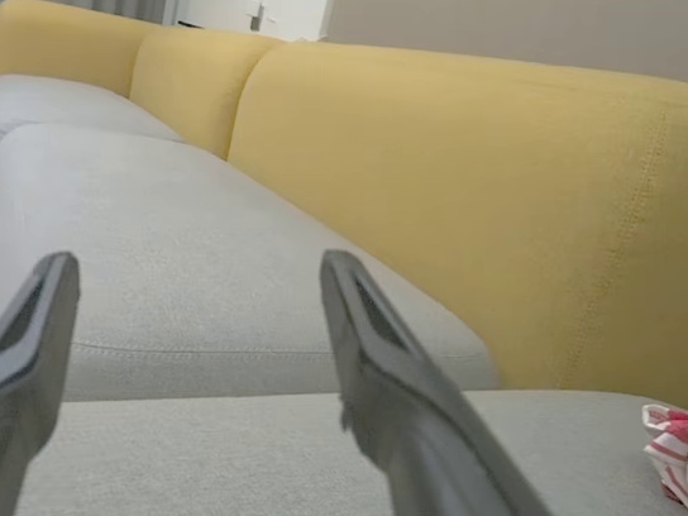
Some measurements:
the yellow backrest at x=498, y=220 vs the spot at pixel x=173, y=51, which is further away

spot at pixel x=173, y=51

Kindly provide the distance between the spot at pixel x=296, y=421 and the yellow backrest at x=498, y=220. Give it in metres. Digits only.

0.520

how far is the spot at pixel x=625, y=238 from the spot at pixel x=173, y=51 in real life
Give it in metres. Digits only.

1.765

